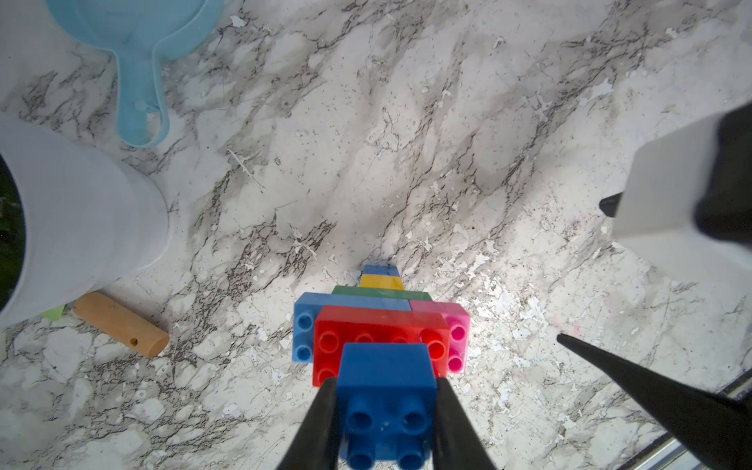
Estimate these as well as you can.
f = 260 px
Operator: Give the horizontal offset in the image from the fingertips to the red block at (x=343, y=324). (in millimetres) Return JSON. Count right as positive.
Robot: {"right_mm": -15}
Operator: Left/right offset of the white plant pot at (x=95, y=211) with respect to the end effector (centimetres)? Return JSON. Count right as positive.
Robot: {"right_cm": -18.4}
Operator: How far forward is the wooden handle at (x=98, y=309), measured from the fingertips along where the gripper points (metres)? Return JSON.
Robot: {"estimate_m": 0.122}
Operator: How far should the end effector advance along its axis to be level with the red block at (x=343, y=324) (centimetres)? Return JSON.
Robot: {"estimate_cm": 1.9}
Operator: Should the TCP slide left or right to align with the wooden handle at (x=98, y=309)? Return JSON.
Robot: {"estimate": "left"}
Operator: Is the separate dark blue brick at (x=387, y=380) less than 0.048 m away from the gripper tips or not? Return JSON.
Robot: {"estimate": true}
